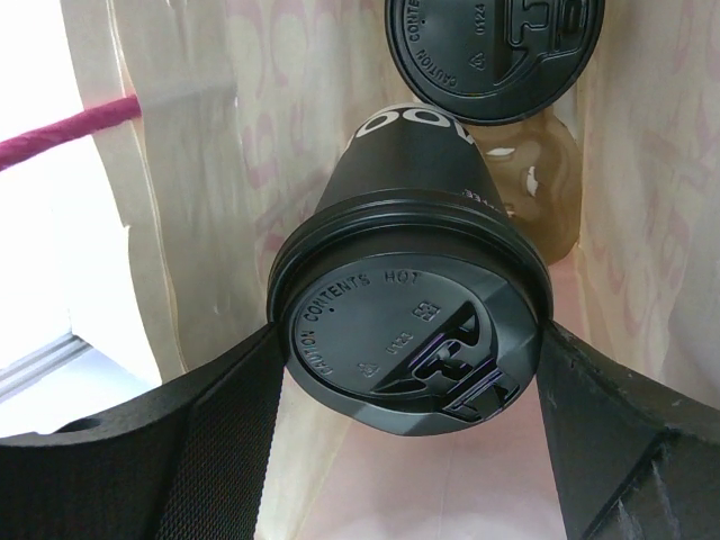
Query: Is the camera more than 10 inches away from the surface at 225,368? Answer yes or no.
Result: no
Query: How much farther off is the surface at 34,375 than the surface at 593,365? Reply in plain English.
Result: It's 27.4 inches farther away.
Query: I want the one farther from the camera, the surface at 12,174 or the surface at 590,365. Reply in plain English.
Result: The surface at 12,174 is the farther one.
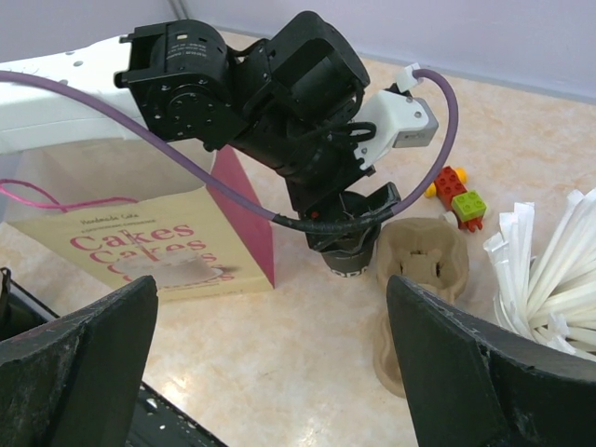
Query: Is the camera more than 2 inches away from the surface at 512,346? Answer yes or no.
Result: yes
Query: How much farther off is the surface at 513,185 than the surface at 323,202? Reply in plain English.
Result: It's 8.4 inches farther away.
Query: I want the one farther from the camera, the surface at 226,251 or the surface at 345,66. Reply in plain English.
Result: The surface at 226,251 is the farther one.
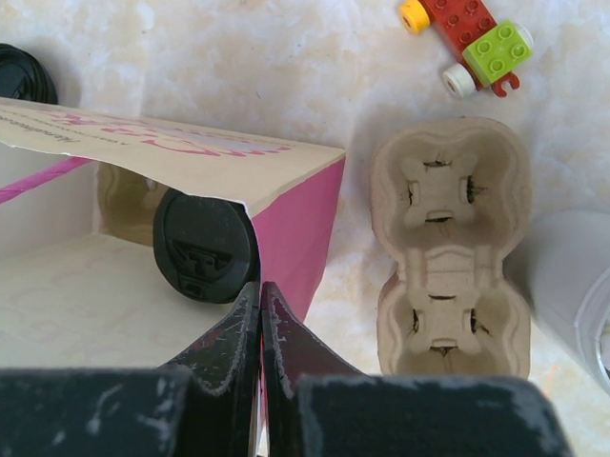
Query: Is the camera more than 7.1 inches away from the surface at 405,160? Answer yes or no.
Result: yes
